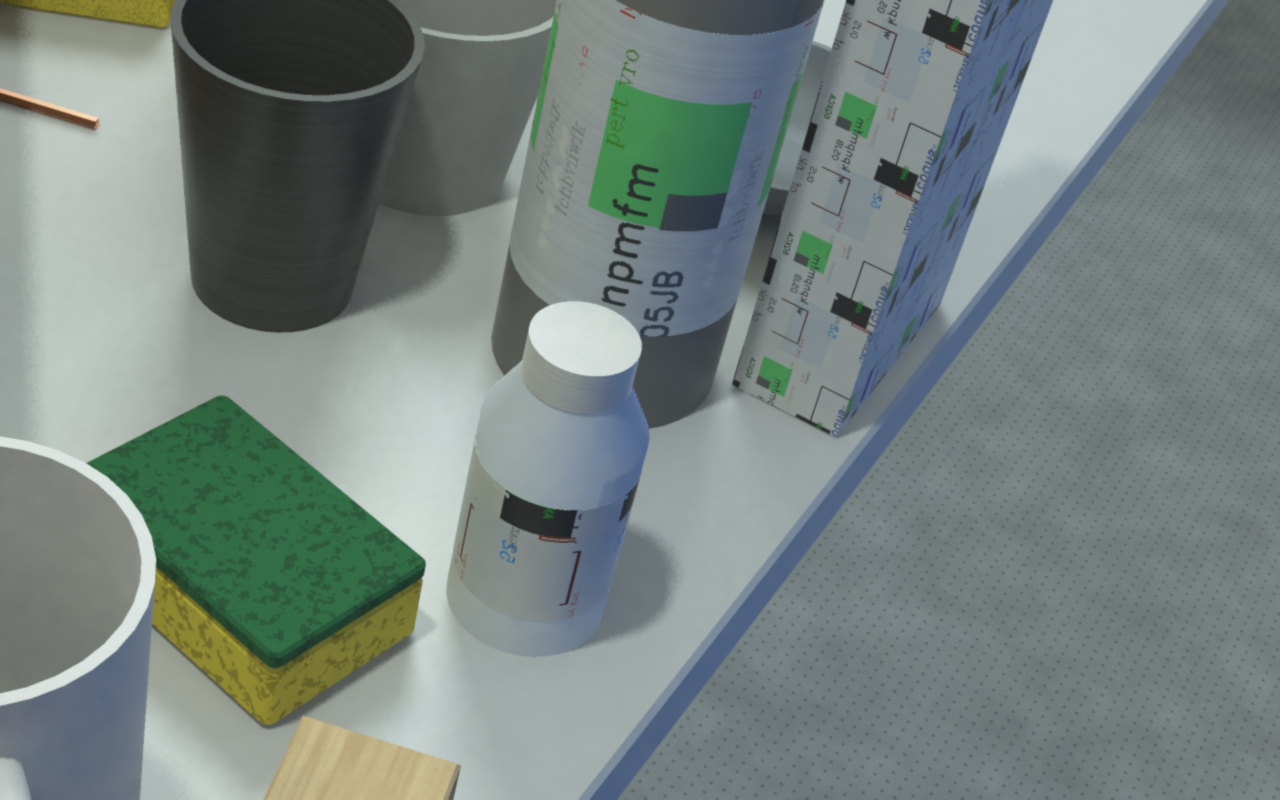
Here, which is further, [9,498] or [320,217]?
[320,217]

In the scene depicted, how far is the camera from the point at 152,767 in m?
0.55

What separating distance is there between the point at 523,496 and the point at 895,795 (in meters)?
1.09

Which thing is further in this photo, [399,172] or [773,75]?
[399,172]

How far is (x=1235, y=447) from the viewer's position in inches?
78.73

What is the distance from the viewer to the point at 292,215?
25.56 inches

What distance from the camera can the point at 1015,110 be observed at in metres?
0.88

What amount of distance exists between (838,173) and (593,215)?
0.252ft

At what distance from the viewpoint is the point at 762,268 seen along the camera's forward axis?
2.510 ft

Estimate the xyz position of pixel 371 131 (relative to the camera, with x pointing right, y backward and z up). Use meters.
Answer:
(-0.080, -0.638, 0.080)

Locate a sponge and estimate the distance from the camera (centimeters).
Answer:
(262, 559), 57.2 centimeters

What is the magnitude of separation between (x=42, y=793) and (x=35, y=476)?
74 mm

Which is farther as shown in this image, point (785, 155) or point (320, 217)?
point (785, 155)

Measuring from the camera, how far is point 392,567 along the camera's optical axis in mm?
579

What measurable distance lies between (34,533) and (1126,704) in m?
1.36

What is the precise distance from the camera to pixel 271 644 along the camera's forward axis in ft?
1.81

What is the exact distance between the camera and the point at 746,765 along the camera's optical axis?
1594 millimetres

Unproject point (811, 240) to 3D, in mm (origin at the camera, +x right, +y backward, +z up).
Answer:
(54, -665, 50)
